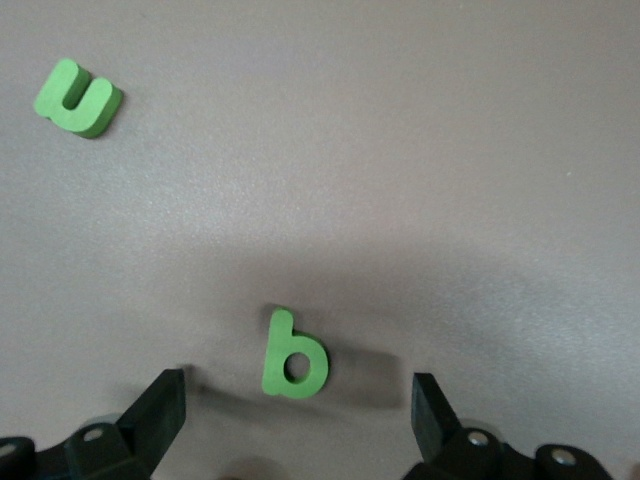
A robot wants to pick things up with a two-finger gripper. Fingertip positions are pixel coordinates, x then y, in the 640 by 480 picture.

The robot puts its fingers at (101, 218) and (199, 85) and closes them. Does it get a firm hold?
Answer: No

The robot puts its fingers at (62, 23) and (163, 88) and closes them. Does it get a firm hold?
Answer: No

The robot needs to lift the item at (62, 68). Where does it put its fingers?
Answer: [[30, 72], [133, 135]]

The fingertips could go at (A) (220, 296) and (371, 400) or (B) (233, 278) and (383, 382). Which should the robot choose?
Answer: A

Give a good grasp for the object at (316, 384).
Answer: [[239, 346], [357, 358]]

